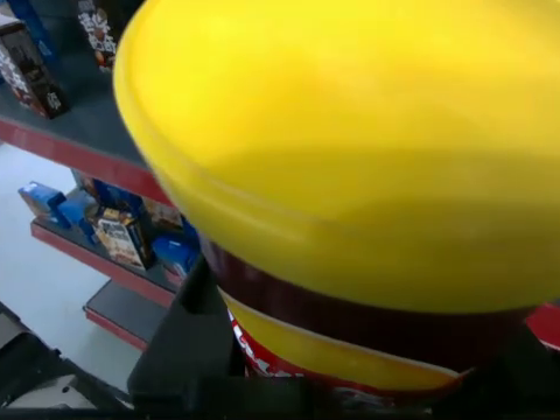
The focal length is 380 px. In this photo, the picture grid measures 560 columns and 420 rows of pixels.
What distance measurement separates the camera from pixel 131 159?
55.8 centimetres

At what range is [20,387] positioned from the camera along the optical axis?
1.556 feet

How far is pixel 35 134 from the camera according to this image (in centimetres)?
67.5

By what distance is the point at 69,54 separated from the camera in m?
0.816

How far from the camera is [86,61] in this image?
78.6 cm

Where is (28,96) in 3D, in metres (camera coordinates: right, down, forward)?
(-0.416, -0.189, 0.658)

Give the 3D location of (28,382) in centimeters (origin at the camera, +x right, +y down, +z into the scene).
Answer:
(-30.3, 20.8, 48.0)

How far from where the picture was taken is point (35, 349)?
486 mm

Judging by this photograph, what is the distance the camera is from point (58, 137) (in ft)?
2.099

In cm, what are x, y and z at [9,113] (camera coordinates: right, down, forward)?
(-48.7, -17.4, 71.9)

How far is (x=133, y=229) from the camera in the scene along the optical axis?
2.750 ft

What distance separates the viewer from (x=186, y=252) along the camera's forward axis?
2.585 ft
